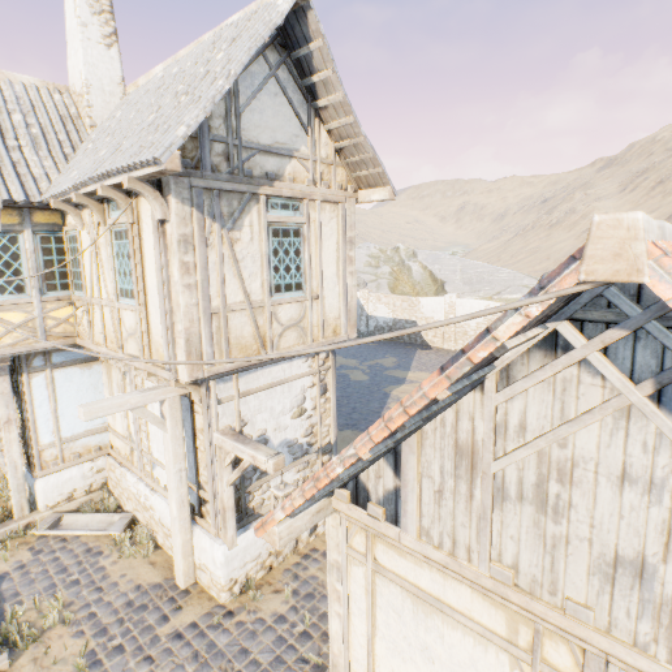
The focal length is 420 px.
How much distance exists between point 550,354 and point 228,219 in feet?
17.0

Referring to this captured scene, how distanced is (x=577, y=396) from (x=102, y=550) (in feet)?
31.3

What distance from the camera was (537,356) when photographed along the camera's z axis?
3.11 meters

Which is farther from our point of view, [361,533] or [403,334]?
[361,533]

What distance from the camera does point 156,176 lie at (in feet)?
17.9

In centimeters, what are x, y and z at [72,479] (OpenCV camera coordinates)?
(-613, 332, 1001)

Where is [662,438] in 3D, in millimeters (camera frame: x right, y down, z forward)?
(2094, 649, 2669)

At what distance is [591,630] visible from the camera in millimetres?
3150

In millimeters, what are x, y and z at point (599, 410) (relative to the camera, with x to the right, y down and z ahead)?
(1815, 508, 2861)

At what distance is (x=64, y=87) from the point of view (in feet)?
33.1

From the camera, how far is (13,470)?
30.4 ft

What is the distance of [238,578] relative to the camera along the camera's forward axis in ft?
24.8

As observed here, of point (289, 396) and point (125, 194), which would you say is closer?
point (125, 194)

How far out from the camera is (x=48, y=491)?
9689 mm

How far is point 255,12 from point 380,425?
7135 mm

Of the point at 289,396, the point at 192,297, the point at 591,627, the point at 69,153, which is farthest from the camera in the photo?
the point at 69,153

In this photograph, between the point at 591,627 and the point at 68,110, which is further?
the point at 68,110

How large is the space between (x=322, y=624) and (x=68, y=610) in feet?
14.2

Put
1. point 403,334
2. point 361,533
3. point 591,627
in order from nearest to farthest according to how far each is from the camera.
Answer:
point 403,334 < point 591,627 < point 361,533

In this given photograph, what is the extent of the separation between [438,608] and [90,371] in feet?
30.4

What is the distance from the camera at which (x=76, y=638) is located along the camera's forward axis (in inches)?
270

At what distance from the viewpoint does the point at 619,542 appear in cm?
296

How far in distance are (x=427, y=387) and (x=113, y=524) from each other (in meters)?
9.16
